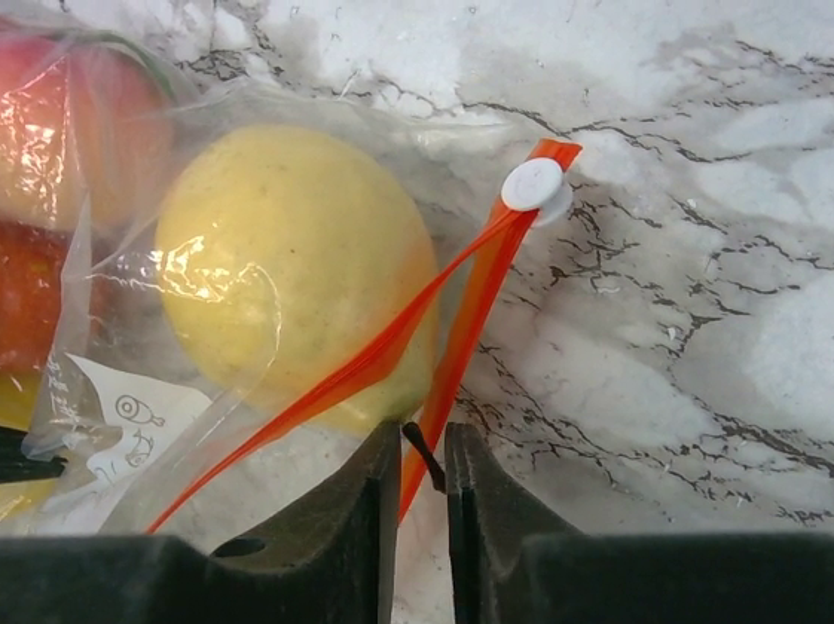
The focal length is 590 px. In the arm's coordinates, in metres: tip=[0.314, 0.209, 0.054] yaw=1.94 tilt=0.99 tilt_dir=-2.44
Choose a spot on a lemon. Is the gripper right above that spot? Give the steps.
Lemon: pixel (293, 245)
Spot straight below the gripper: (481, 420)
Offset right in the picture ≈ -0.019 m
Offset up in the picture ≈ 0.044 m
Picture right, in the arm's axes = (cos(yaw), sin(yaw)) = (cos(1.94), sin(1.94)) = (-0.361, 0.933)
Picture up, in the arm's axes = (-sin(yaw), cos(yaw)) = (-0.933, -0.361)
Move = offset right × picture right + offset up × picture up = -0.019 × (-0.361, 0.933) + 0.044 × (-0.933, -0.361) = (-0.034, -0.034) m
Goal = tip + move = (0.314, 0.209) + (-0.034, -0.034) = (0.280, 0.175) m
Distance to move = √((-0.034)² + (-0.034)²) = 0.048 m
Lined up (within 0.02 m)? 0.048 ≥ 0.02, so no
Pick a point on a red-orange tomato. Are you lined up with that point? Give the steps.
Red-orange tomato: pixel (17, 259)
Spot straight below the gripper: (481, 420)
Offset right in the picture ≈ -0.151 m
Offset up in the picture ≈ 0.055 m
Picture right, in the arm's axes = (cos(yaw), sin(yaw)) = (cos(1.94), sin(1.94)) = (-0.361, 0.933)
Picture up, in the arm's axes = (-sin(yaw), cos(yaw)) = (-0.933, -0.361)
Move = offset right × picture right + offset up × picture up = -0.151 × (-0.361, 0.933) + 0.055 × (-0.933, -0.361) = (0.003, -0.161) m
Goal = tip + move = (0.314, 0.209) + (0.003, -0.161) = (0.317, 0.048) m
Distance to move = √(0.003² + (-0.161)²) = 0.161 m
Lined up (within 0.02 m)? 0.161 ≥ 0.02, so no
